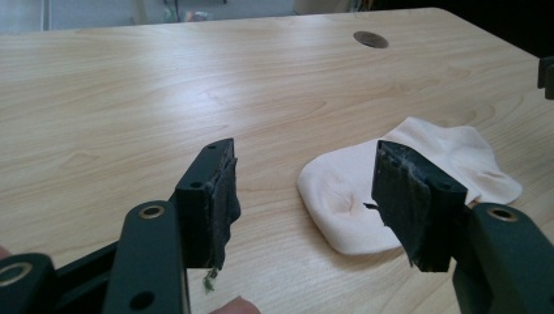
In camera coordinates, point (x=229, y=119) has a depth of 0.23m.
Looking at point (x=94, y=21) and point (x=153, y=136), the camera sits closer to point (x=153, y=136).
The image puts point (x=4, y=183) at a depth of 0.16m.
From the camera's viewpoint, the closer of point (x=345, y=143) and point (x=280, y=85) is point (x=345, y=143).
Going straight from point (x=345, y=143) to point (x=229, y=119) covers 0.10m.
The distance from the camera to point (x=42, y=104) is 0.21m.
